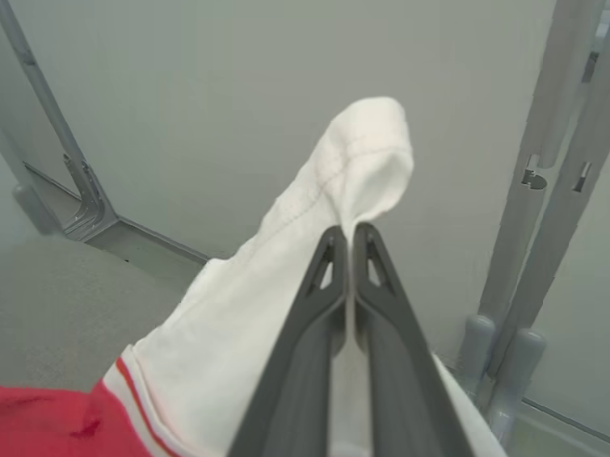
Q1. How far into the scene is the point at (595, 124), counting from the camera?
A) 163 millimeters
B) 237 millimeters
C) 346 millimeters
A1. C

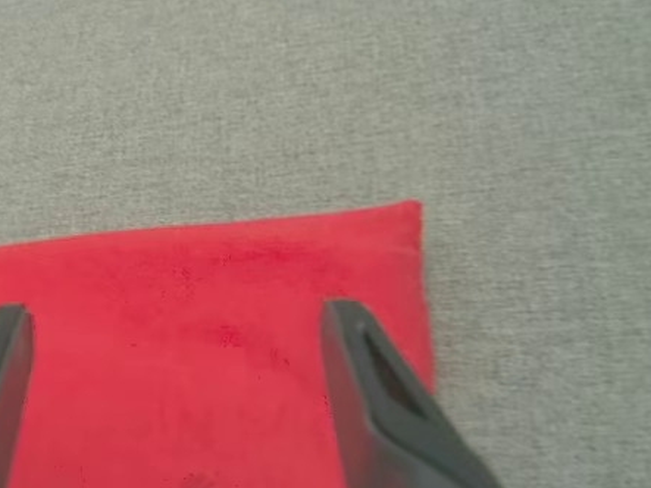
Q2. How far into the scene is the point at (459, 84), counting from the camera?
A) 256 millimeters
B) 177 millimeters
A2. A

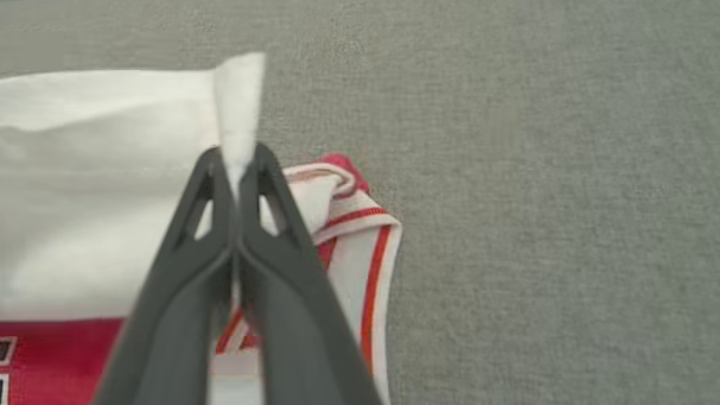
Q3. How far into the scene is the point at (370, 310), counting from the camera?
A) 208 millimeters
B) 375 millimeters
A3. A

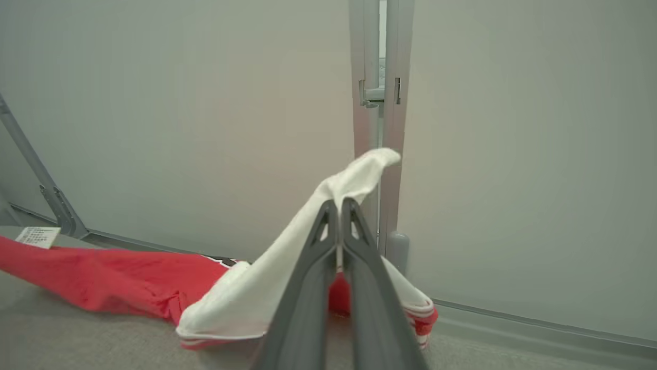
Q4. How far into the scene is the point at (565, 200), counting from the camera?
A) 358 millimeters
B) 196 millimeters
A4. A

